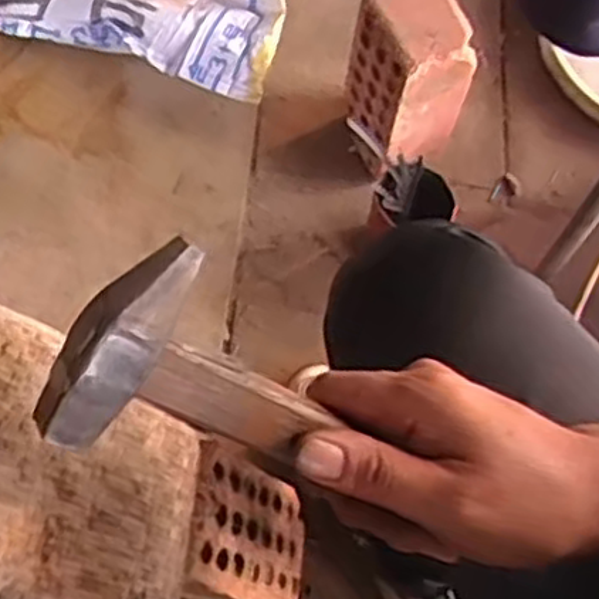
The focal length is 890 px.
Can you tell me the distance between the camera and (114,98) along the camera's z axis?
1.029 meters

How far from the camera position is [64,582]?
0.375 meters

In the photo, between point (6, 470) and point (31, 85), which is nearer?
point (6, 470)

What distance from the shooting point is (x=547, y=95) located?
1.081 m

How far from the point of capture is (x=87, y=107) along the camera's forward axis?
40.34 inches

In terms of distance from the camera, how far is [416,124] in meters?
0.931

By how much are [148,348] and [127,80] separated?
77.6 centimetres

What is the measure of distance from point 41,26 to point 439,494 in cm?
84.0

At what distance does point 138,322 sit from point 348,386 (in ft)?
0.349

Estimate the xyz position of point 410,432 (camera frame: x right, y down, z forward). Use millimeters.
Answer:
(44, 52, 368)

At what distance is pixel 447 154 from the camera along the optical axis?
1.025m

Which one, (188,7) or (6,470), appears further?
(188,7)

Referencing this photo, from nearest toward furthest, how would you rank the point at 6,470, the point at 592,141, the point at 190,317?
1. the point at 6,470
2. the point at 190,317
3. the point at 592,141

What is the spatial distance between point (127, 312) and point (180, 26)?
76.9cm

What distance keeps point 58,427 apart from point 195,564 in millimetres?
401

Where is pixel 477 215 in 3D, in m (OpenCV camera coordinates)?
(0.200, -0.097, 1.023)

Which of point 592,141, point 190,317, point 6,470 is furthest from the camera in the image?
point 592,141

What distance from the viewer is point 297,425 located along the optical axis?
35.9 cm

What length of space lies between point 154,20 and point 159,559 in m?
0.717

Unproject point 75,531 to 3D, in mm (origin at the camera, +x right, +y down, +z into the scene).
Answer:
(-95, 98, 381)

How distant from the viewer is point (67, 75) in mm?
1030

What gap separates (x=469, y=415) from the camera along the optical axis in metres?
0.367

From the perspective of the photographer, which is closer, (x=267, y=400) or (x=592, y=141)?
(x=267, y=400)
